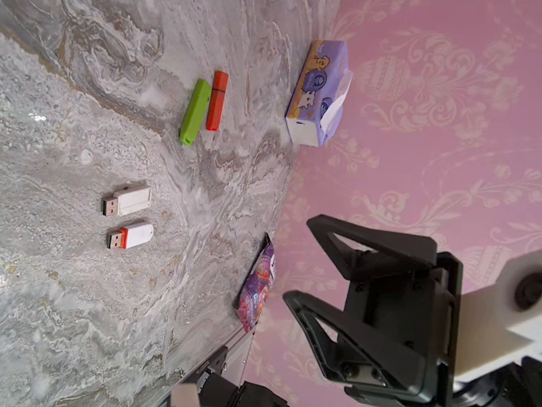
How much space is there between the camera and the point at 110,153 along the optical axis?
23.5 cm

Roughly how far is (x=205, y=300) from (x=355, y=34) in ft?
1.952

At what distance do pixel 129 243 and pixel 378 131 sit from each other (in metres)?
0.621

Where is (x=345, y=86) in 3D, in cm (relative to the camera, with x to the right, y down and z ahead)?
(11.1, -17.4, 61.1)

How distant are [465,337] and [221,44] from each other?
30.3 centimetres

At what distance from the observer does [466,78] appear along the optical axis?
0.732 metres

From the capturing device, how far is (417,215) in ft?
2.486

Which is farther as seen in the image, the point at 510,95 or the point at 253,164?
the point at 510,95

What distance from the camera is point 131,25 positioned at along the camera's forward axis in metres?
0.227

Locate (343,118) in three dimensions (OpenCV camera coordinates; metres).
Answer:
(0.141, -0.164, 0.790)

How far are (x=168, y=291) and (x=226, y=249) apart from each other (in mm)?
155

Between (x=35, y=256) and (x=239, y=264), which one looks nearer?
(x=35, y=256)

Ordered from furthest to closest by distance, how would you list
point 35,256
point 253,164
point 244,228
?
1. point 244,228
2. point 253,164
3. point 35,256

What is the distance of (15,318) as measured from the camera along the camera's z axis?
0.183 metres

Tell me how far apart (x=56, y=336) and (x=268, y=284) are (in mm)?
496

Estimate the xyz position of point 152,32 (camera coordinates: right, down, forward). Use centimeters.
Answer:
(-9.0, -12.0, 25.0)

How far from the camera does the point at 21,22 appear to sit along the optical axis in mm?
154

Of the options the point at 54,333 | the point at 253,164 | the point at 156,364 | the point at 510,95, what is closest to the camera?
the point at 54,333

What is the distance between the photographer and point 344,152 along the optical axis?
0.791 m

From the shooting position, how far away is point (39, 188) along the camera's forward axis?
0.183 m

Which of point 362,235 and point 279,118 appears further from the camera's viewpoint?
point 279,118

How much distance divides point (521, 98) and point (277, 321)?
60.6 cm

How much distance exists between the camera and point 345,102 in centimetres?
78.7
